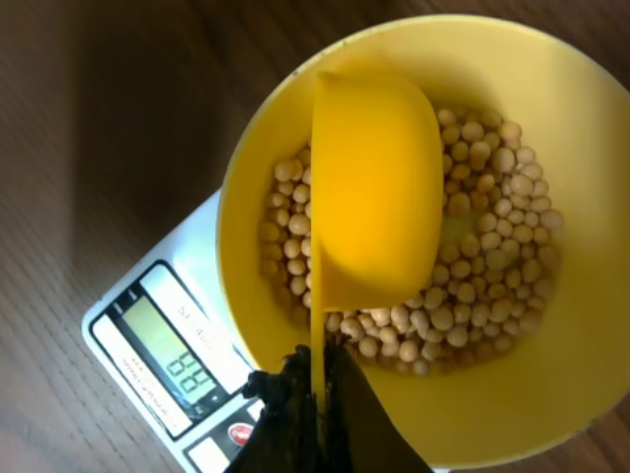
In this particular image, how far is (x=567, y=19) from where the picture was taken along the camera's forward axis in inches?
7.24

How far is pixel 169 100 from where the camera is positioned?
0.203m

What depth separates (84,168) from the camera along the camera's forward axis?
209 millimetres

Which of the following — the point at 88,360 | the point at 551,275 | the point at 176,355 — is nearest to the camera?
the point at 551,275

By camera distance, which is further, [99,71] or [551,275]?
[99,71]

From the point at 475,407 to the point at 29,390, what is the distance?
217 mm

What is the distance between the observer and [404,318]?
15.7cm

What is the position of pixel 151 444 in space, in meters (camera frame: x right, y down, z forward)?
(-0.082, 0.105, 0.212)

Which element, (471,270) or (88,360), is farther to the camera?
(88,360)

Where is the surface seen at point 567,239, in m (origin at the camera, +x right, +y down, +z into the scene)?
(0.088, 0.001, 0.149)

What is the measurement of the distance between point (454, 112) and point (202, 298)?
0.414 feet

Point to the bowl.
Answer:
(601, 157)

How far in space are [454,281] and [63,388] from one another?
20.0 cm

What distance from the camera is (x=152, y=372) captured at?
19.4 cm

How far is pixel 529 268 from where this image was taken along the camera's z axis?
0.155 meters

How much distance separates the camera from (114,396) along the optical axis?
21.3 centimetres

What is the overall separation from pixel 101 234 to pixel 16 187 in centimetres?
5.3

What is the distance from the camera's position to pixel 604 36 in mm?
183
